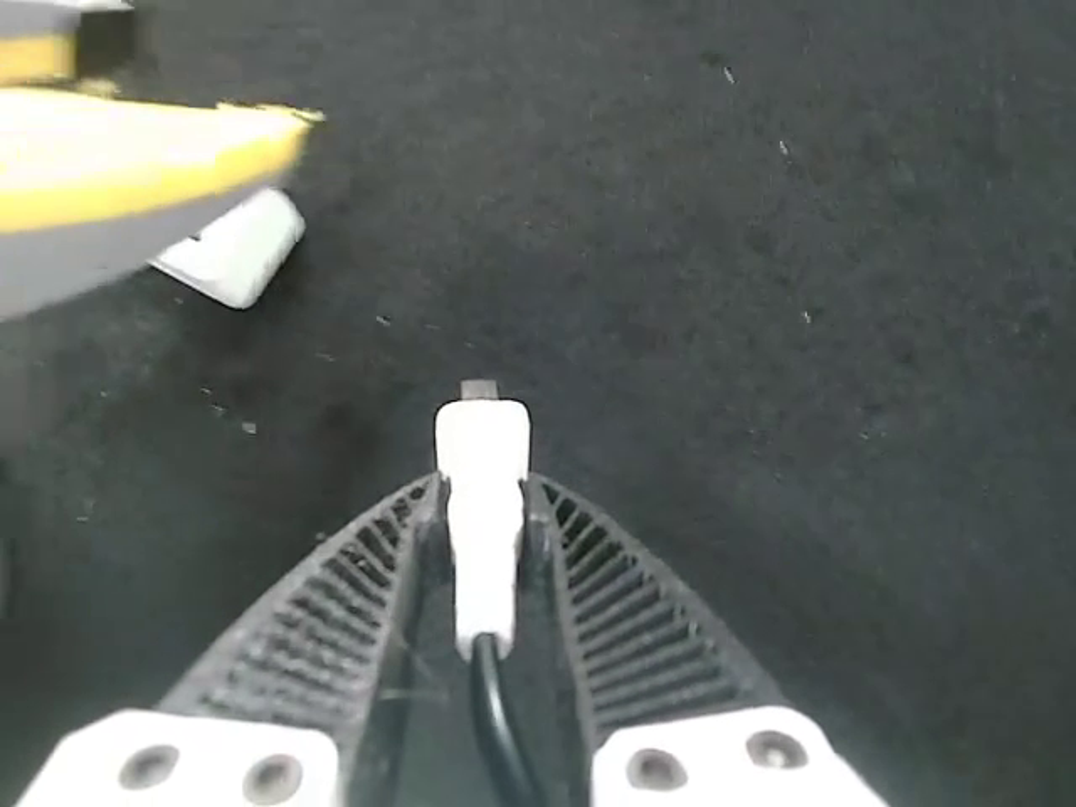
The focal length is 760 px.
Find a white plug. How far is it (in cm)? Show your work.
Pixel: (229, 261)
Opposite edges: (193, 287), (302, 218)
Apparent size = sqrt((302 - 193)^2 + (287 - 218)^2) = 129 px
Actual size: about 3.2 cm
Distance = focal length * actual size / apparent size = 760 * 3.2 / 129 = 18.9 cm
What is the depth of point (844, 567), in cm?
17.0
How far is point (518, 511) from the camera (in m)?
0.12
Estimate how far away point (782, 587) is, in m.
0.17
